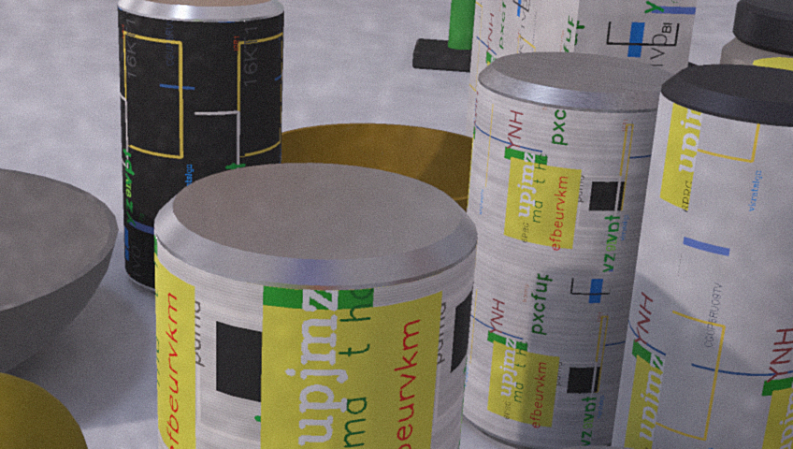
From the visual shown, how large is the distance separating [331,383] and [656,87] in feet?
0.523

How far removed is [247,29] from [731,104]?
8.40 inches

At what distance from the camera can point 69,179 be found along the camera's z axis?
611mm

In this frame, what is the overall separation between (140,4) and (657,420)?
0.250 metres

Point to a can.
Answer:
[555, 241]

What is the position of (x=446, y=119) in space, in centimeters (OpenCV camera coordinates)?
(3.4, -7.1, 77.3)

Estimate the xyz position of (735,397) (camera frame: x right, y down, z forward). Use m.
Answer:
(0.090, 0.046, 0.304)

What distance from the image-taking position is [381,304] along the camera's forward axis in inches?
9.20

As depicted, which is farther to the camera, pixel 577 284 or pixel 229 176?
pixel 577 284

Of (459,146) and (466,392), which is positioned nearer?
(466,392)

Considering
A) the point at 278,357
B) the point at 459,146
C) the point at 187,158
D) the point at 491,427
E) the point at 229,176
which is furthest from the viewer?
the point at 459,146

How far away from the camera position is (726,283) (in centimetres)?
29.4

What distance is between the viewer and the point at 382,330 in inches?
9.29

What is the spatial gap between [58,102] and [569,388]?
50.3cm

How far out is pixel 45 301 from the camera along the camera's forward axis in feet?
1.176

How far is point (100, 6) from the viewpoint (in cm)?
110.2

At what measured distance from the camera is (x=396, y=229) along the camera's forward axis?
0.250 m

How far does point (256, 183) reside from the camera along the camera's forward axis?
0.900ft
